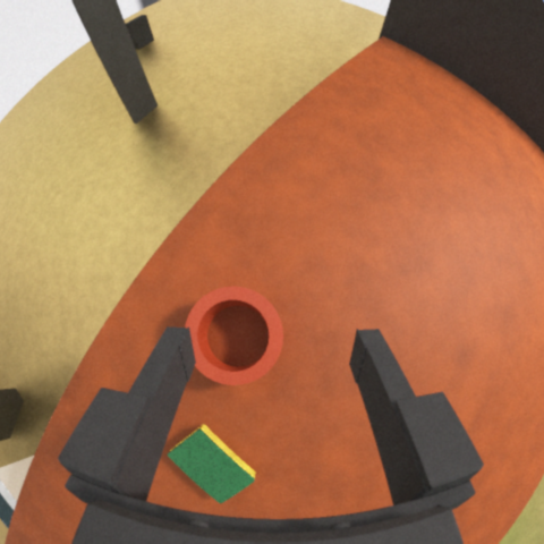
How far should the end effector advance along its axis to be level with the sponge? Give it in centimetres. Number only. 3.8
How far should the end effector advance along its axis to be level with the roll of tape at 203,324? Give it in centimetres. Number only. 13.7
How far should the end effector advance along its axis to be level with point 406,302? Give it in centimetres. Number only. 18.3
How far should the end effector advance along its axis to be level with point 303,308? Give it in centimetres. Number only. 17.6
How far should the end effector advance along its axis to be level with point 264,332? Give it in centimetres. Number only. 15.8
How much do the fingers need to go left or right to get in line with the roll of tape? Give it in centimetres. 7.8 to the left
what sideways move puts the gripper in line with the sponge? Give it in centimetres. 6.9 to the left
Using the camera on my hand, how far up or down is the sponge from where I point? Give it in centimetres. 22.0 down
